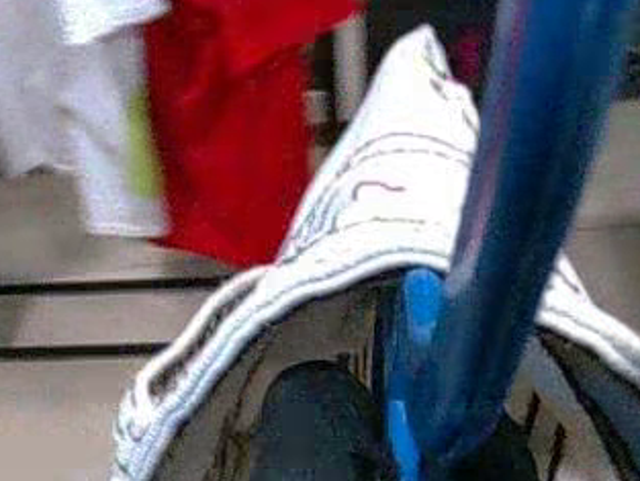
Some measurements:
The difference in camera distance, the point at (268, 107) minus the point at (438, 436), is 0.797 m.
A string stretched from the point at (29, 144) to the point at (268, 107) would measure 0.359 m.
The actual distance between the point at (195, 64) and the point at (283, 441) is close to 0.812 m.
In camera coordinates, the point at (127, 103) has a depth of 0.875 m.
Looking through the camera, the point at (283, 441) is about 0.069 m away.
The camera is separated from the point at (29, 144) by 1.045 m.
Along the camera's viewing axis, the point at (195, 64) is 0.848 m out.
